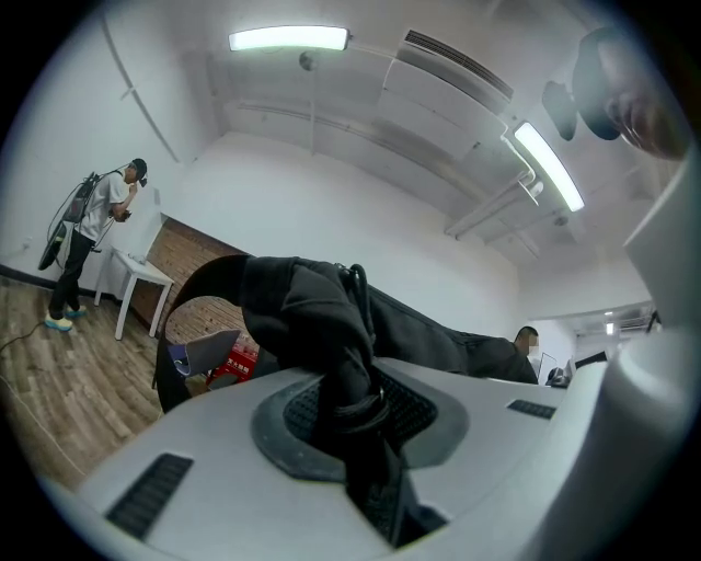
(1) distance camera the strap at (351, 384)
In metres, please.
Solution: About 0.08 metres
(2) In this picture, how far from the camera is point (387, 137), in metres?
Solution: About 1.49 metres
(3) What's the range from the camera to point (287, 243), in metres?
Solution: About 1.58 metres
(4) Point (382, 187) — depth, in metres?
Solution: About 1.93 metres
(5) Relative to the camera, is point (278, 235) farther off than point (422, 192)? (Y/N)
Solution: N
(6) Camera-to-point (230, 195) range, in metres?
Solution: About 1.55 metres
